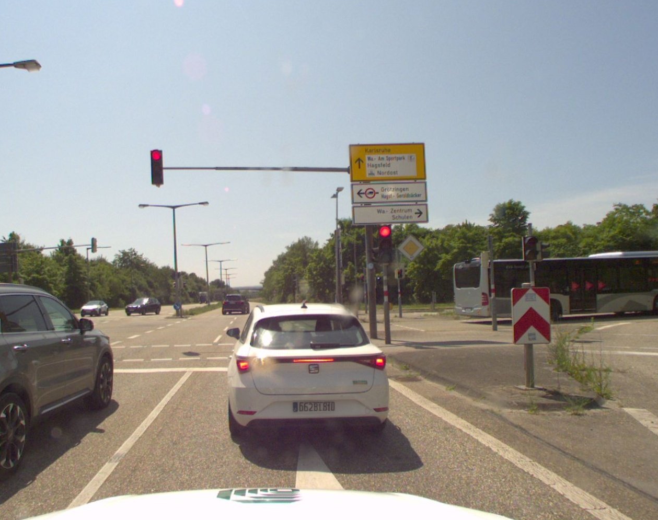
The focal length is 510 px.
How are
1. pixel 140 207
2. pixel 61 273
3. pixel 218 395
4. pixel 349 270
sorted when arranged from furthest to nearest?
pixel 61 273, pixel 349 270, pixel 140 207, pixel 218 395

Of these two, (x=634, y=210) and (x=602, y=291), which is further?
(x=634, y=210)

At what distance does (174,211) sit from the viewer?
39.8m

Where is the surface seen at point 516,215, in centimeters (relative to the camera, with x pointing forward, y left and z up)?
(5941, -1943, 462)

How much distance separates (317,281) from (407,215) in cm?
4647

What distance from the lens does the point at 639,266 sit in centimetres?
2634

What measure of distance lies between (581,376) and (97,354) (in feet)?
24.1

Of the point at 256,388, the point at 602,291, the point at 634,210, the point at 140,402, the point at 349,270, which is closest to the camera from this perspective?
the point at 256,388

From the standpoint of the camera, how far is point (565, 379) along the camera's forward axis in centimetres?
822

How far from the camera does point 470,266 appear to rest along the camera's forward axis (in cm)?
2360

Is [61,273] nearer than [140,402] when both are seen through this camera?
No

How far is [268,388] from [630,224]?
67230mm

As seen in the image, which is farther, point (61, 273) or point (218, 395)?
point (61, 273)

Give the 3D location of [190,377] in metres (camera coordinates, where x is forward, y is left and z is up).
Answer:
(9.36, 2.73, -2.23)

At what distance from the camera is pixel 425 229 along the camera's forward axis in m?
69.3

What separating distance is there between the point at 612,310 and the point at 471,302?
6897 mm

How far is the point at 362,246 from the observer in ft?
209

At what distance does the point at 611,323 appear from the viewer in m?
22.2

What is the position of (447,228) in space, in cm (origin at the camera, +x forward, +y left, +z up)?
(6800, -1413, 373)

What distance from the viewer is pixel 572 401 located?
655cm

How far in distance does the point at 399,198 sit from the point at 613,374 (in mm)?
9700

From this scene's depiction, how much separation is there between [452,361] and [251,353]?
21.1 ft

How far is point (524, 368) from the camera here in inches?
368
